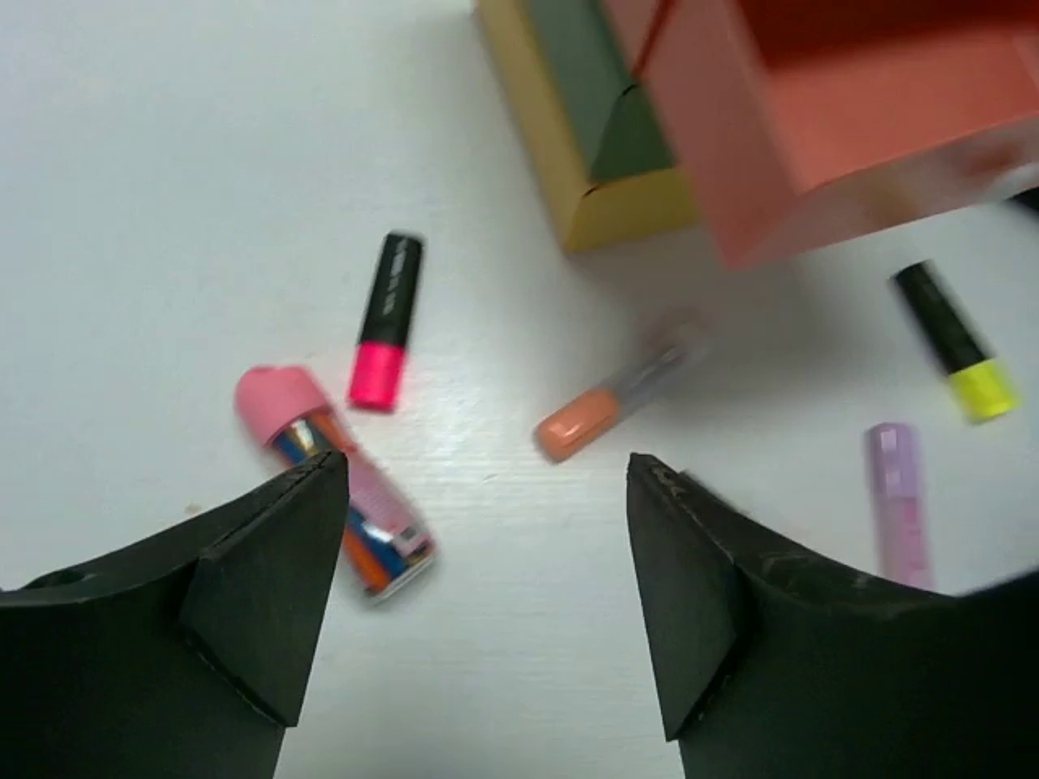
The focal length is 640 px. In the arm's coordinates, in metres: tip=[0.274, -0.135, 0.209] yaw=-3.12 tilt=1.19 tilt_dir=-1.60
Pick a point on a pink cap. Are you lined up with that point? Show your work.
Pink cap: pixel (271, 396)
Going straight down, the gripper lands at: (452, 538)
Gap right in the image ≈ -0.093 m
Gap up in the image ≈ 0.063 m
Image right, in the arm's axes = (cos(yaw), sin(yaw)) = (cos(-3.12), sin(-3.12)) = (-1.000, -0.022)
Image up, in the arm's axes = (-sin(yaw), cos(yaw)) = (0.022, -1.000)
Move = gap right × image right + gap up × image up = -0.093 × (-1.000, -0.022) + 0.063 × (0.022, -1.000) = (0.094, -0.061) m
New position = tip + move = (0.274, -0.135) + (0.094, -0.061) = (0.368, -0.196) m
Distance to move = √(0.094² + (-0.061)²) = 0.112 m
Lined up (within 0.02 m)? 0.112 ≥ 0.02, so no
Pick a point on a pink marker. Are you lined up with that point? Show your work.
Pink marker: pixel (893, 442)
Going straight down, the gripper lands at: (452, 538)
Gap right in the image ≈ 0.254 m
Gap up in the image ≈ 0.057 m
Image right, in the arm's axes = (cos(yaw), sin(yaw)) = (cos(-3.12), sin(-3.12)) = (-1.000, -0.022)
Image up, in the arm's axes = (-sin(yaw), cos(yaw)) = (0.022, -1.000)
Move = gap right × image right + gap up × image up = 0.254 × (-1.000, -0.022) + 0.057 × (0.022, -1.000) = (-0.253, -0.063) m
New position = tip + move = (0.274, -0.135) + (-0.253, -0.063) = (0.021, -0.198) m
Distance to move = √((-0.253)² + (-0.063)²) = 0.261 m
Lined up (within 0.02 m)? 0.261 ≥ 0.02, so no
